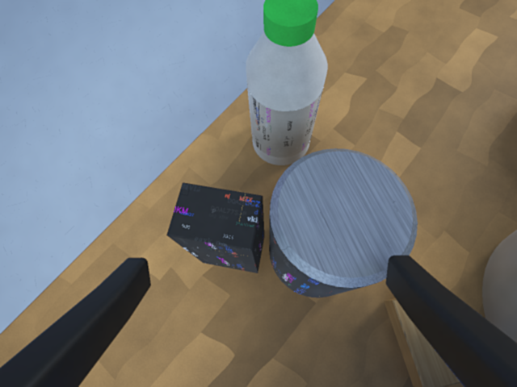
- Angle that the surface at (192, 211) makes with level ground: 0°
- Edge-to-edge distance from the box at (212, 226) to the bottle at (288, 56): 0.07 m
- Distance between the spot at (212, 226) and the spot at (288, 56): 0.11 m
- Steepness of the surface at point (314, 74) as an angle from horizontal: 62°
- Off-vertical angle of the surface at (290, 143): 0°
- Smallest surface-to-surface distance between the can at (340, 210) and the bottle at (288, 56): 0.05 m
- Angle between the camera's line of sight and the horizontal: 68°
